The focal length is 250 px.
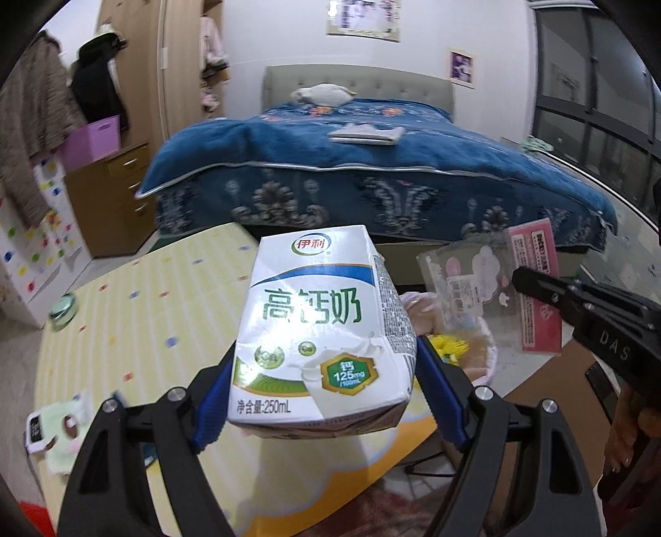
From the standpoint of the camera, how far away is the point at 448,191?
1.790 feet

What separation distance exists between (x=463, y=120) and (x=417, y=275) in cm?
246.3

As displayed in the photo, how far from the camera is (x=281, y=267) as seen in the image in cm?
12.7

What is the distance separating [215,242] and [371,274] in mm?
372

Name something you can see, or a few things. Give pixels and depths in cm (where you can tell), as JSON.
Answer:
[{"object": "pale green wrapper", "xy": [62, 429]}, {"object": "table", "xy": [136, 322], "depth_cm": 26.1}, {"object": "green round tin", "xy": [62, 307]}]

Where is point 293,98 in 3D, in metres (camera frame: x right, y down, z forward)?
(-0.299, -1.508, 1.722)

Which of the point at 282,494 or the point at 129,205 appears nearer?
the point at 282,494

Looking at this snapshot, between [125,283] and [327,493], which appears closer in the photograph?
[327,493]

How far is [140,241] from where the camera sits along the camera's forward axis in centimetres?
118.3

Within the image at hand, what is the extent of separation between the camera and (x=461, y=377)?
3.10 inches

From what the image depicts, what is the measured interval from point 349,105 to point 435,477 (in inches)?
89.90

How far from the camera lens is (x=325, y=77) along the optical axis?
1785 mm

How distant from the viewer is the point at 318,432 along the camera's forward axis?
8.7 cm

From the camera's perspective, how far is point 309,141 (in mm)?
486

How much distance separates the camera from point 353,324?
0.348 feet

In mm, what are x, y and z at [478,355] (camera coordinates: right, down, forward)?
(314, 161, 455)

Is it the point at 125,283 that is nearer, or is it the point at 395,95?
the point at 125,283

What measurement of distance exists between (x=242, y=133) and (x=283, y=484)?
57.7cm
